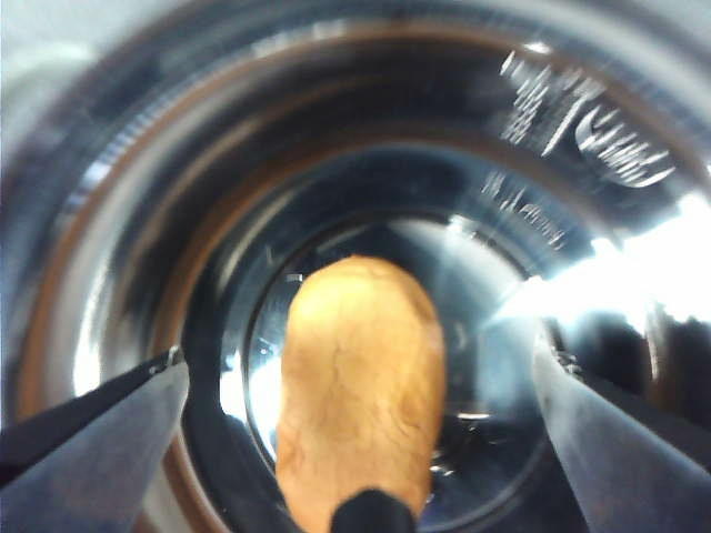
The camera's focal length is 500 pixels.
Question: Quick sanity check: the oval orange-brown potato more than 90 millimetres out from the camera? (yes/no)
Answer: yes

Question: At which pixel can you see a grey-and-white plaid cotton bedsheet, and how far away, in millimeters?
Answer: not visible

